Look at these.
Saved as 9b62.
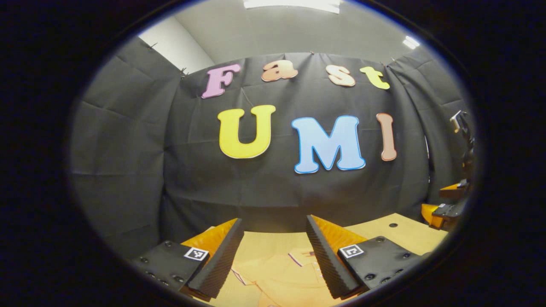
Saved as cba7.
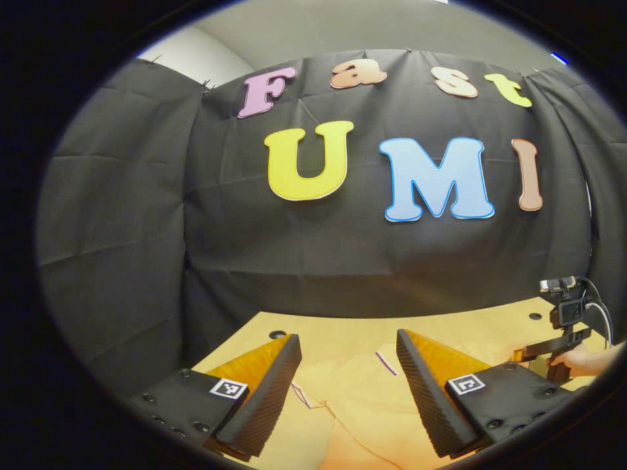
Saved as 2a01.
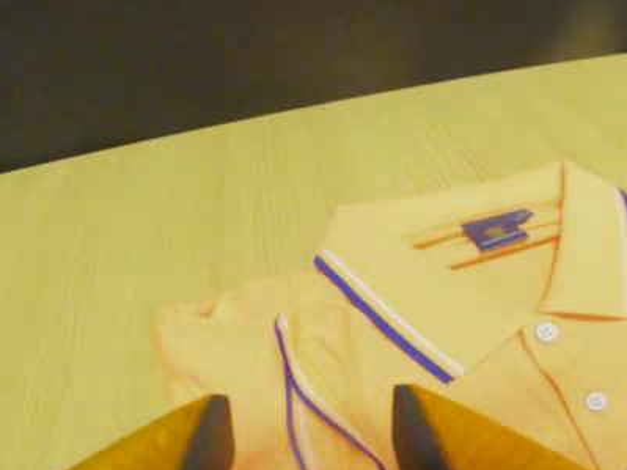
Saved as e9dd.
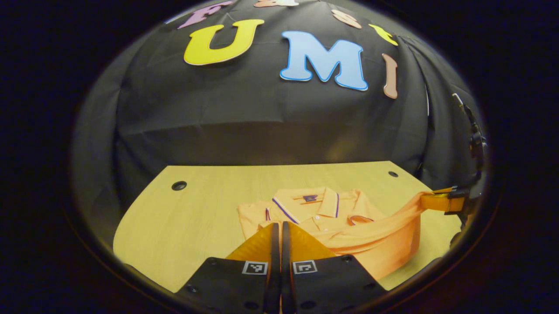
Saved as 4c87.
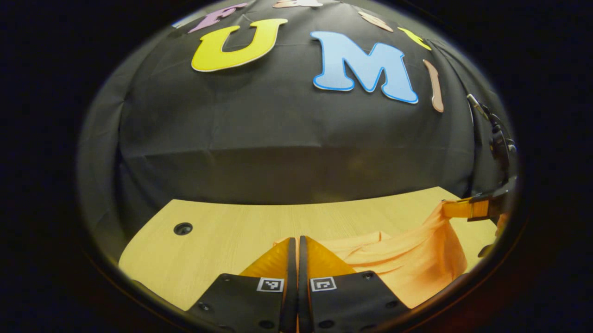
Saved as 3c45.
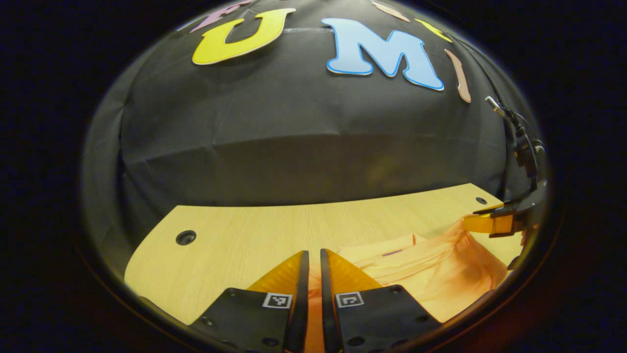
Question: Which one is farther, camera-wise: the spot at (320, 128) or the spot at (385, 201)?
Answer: spot at (385, 201)

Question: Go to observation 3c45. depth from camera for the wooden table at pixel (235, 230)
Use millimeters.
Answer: 270

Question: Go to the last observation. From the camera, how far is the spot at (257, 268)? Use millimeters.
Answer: 188

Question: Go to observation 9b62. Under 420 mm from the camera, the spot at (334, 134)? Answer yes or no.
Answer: no

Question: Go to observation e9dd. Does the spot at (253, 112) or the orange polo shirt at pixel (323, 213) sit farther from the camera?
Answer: spot at (253, 112)

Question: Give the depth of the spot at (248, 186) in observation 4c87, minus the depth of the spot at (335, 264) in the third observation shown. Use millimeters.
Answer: 138

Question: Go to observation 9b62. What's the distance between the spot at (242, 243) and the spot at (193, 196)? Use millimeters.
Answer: 444

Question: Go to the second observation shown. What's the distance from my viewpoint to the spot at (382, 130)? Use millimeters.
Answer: 588

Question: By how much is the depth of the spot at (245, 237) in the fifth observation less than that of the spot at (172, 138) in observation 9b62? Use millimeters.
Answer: 494

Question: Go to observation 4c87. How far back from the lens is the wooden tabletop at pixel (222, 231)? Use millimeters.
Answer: 273

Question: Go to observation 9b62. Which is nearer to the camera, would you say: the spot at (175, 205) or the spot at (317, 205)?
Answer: spot at (317, 205)

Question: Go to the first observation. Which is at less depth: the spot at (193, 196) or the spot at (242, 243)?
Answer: spot at (242, 243)

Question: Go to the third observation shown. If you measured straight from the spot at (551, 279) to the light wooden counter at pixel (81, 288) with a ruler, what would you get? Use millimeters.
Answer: 255

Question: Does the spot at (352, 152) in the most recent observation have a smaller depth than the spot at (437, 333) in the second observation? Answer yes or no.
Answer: yes

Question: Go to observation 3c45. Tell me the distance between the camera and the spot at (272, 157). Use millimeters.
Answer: 324

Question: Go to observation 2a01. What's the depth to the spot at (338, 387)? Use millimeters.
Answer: 194

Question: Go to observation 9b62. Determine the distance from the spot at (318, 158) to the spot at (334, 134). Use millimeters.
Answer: 161

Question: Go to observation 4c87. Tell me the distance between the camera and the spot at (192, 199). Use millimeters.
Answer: 395

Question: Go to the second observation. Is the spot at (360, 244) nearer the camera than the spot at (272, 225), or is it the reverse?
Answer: spot at (360, 244)

